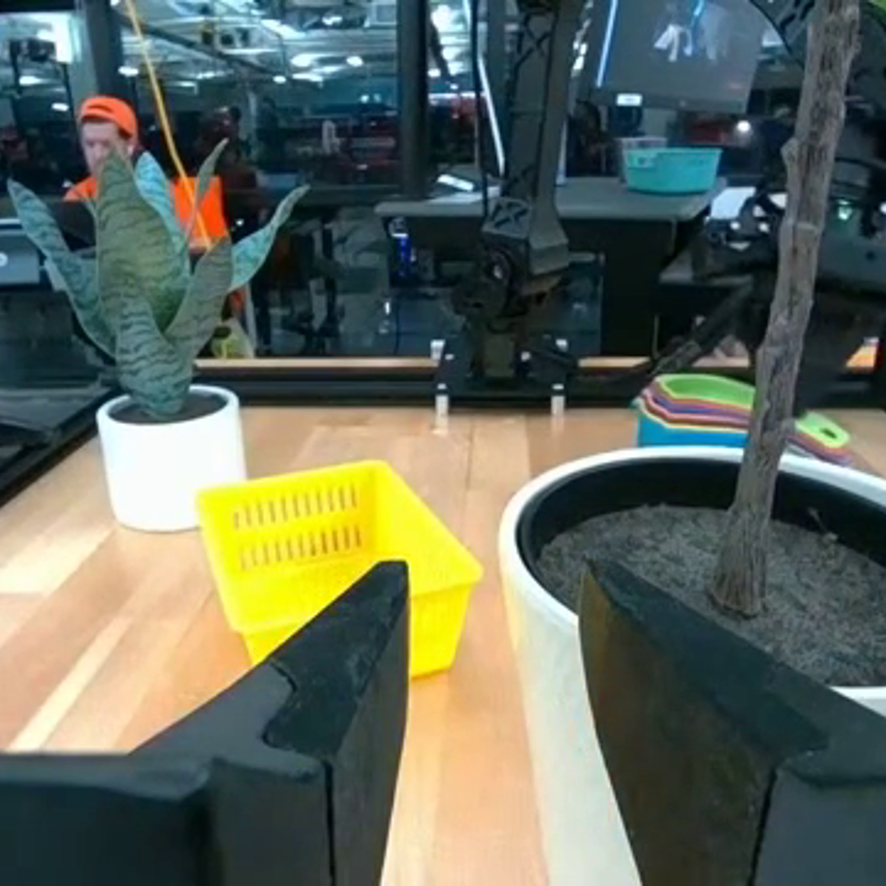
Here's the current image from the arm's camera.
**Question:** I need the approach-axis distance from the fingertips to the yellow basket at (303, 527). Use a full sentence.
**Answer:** Along the tool axis, the yellow basket sits beyond the tool tip by 334 mm.

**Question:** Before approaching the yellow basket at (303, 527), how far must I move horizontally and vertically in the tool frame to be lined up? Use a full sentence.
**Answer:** The alignment correction needed for the yellow basket at (303, 527) in the gripper's own frame is 79 mm to the left and 149 mm down.

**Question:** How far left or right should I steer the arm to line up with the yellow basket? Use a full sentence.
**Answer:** Measured sideways from the fingers, the position of the yellow basket is 79 mm to the left.

